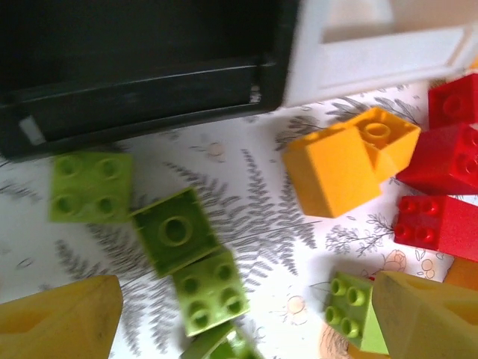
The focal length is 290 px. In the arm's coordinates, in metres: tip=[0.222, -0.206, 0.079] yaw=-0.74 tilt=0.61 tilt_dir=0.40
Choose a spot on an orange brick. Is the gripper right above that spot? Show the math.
Orange brick: at (332, 168)
Where the gripper would land: (220, 263)
Gap right in the image ≈ 0.054 m
Gap up in the image ≈ 0.044 m
Image right, in the arm's axes = (cos(yaw), sin(yaw)) = (cos(-0.74), sin(-0.74)) = (0.738, -0.674)
Image up, in the arm's axes = (-sin(yaw), cos(yaw)) = (0.674, 0.738)
Move = gap right × image right + gap up × image up = 0.054 × (0.738, -0.674) + 0.044 × (0.674, 0.738) = (0.070, -0.004) m
New position = tip + move = (0.222, -0.206) + (0.070, -0.004) = (0.292, -0.210) m
Distance to move = √(0.070² + (-0.004)²) = 0.070 m
Lined up (within 0.02 m)? 0.070 ≥ 0.02, so no
